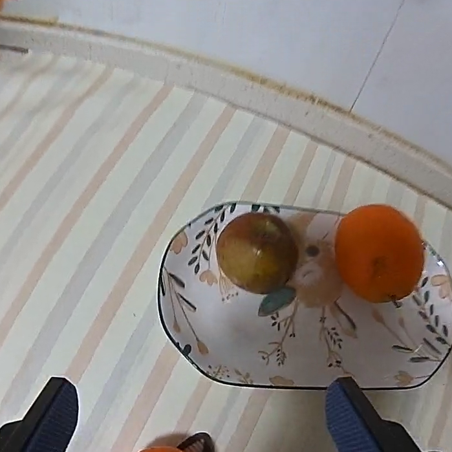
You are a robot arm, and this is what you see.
which direction does the large orange seen at [377, 246] need to be dragged to reach the brown fruit seen at [255, 248], right or left?
=> Left.
is a 5 cm opening between the fingers too small for the brown fruit seen at [255, 248]?
=> Yep.
In the image, should the plate seen at [310, 333] move up or down to reach the large orange seen at [377, 246]?
=> Up.
Measured from the plate seen at [310, 333], is the brown fruit seen at [255, 248] up or down in the camera frame?
=> Up.
